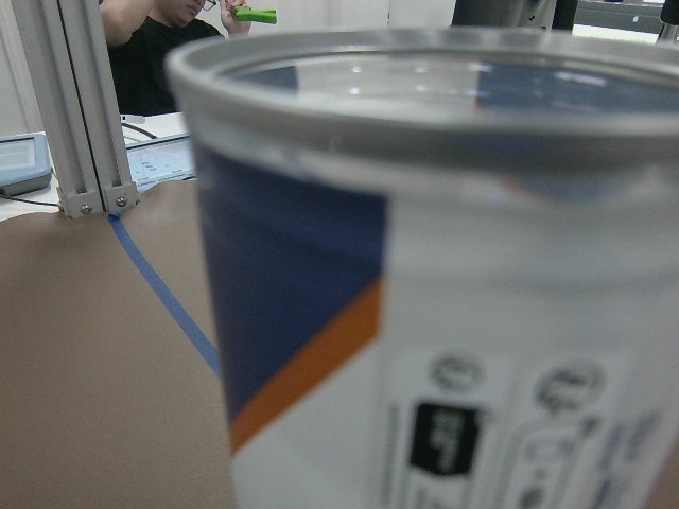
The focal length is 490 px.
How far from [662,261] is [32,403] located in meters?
0.314

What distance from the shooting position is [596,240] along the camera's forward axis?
122 millimetres

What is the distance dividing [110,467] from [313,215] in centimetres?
20.6

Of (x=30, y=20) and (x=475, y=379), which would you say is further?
(x=30, y=20)

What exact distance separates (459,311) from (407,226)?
22 mm

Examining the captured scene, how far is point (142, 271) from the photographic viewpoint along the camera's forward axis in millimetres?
401

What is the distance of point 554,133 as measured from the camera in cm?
13.3

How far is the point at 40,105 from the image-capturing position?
418 millimetres

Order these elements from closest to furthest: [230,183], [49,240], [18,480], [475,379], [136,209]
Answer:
[475,379] → [230,183] → [18,480] → [49,240] → [136,209]

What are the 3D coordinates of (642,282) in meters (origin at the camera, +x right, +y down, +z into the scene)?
(0.079, 0.007, 0.129)

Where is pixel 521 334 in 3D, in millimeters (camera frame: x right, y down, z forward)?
(41, 18, 112)

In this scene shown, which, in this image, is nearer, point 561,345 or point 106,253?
point 561,345

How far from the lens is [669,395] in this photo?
0.179 m

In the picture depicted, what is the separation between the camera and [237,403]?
0.145 meters

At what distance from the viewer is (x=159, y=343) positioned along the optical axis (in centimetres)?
32.9

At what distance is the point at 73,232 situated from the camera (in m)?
0.450

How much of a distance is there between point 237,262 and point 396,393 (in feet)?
0.181

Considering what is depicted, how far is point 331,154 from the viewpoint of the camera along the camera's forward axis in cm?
12.6

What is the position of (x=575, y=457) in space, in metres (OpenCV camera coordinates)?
(0.065, 0.056, 0.135)

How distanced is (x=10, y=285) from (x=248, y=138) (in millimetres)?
334

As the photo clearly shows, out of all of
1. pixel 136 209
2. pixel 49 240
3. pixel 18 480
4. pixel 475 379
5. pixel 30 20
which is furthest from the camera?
pixel 136 209

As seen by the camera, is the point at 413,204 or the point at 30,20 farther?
the point at 30,20

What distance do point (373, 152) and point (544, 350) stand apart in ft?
0.207
